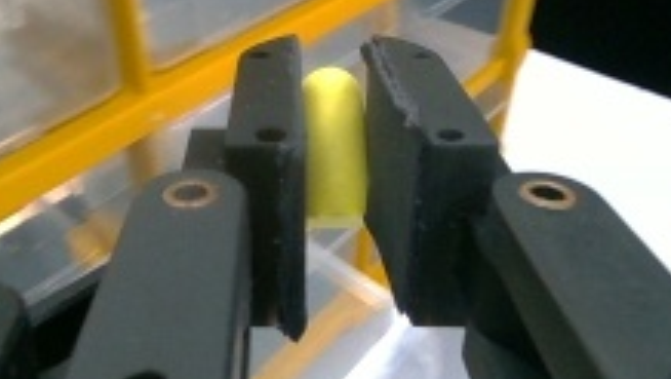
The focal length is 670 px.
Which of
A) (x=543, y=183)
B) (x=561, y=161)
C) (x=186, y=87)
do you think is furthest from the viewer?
(x=561, y=161)

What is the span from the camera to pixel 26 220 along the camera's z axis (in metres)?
0.172

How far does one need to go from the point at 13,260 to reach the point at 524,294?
14.7 cm

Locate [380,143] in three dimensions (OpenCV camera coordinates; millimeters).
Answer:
(7, -7, 103)

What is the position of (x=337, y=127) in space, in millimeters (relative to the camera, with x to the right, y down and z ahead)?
(0, -10, 111)

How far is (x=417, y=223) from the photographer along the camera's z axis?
90 millimetres

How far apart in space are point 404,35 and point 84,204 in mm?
172

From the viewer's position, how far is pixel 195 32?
198 millimetres

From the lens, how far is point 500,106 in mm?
409

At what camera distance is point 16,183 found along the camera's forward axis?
0.161 metres

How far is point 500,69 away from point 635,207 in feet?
0.542

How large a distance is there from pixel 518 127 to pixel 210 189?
1.635 ft

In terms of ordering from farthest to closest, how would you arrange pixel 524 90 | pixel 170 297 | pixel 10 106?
pixel 524 90
pixel 10 106
pixel 170 297

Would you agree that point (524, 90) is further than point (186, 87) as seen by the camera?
Yes

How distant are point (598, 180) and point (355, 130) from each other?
435 millimetres

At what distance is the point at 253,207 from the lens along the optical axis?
8.6 cm

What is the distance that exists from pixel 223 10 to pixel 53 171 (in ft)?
0.240

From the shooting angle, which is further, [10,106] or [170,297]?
[10,106]

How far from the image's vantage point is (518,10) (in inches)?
14.86

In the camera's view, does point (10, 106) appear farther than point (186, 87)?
No

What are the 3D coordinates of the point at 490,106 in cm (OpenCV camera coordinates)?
(9.1, -5.0, 39.9)

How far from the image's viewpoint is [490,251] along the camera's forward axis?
7.9cm

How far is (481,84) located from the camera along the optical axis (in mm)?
385
